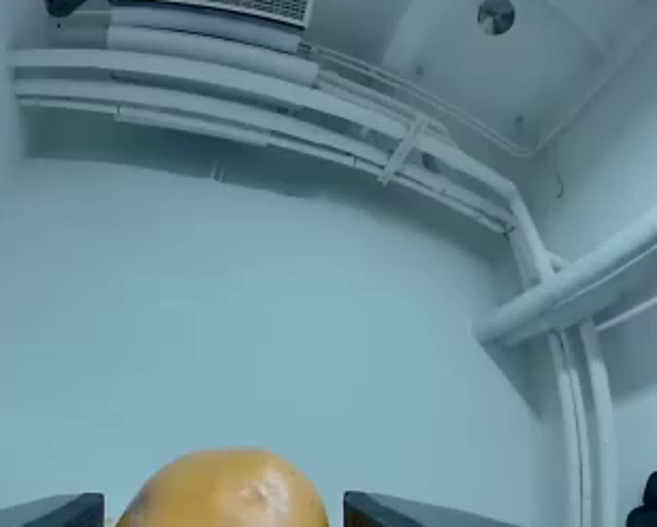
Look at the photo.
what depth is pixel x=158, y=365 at About 1.09 metres
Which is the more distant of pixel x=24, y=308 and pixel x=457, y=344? Pixel x=457, y=344
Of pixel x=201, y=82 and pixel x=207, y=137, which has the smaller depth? Pixel x=201, y=82
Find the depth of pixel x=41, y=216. About 1.21 metres
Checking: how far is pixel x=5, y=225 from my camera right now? About 1.09 metres
